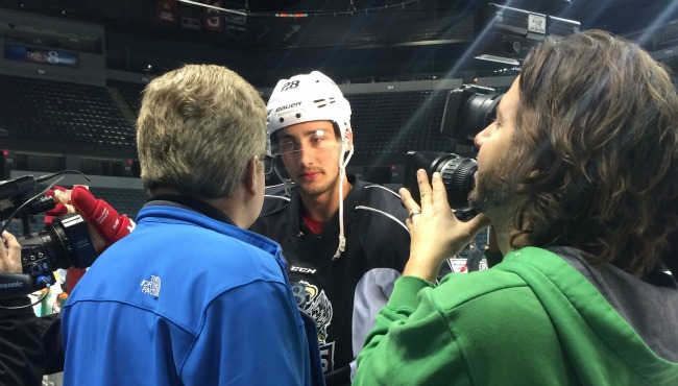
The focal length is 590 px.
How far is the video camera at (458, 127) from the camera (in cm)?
117.8
